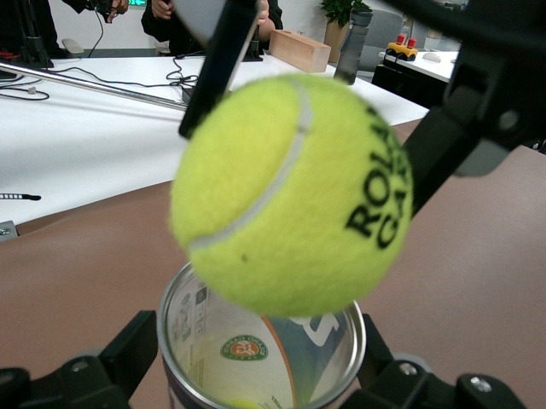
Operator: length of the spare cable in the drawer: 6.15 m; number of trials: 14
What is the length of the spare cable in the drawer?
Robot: 6.15 m
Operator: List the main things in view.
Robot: Tennis ball, open can, dark gripper parts, white table, cables, wooden block, potted plant, toy vehicle
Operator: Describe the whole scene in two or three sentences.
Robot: A yellow-green tennis ball is held by dark gripper parts above an open cylindrical can, which is also between dark gripper parts. Behind them are a brown surface and a white table with cables and a wooden block on it. People's hands and dark clothing can be seen at the top of the view.
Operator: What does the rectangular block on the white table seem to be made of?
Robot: It seems to be made of light-coloured wood.
Operator: Which is closer: the ball at column 290, row 191, point column 469, row 129?
Robot: ball at column 290, row 191
Operator: Guess how far point column 503, row 202 is from the lens. I need it in mm. A rough figure will do.
Robot: 656
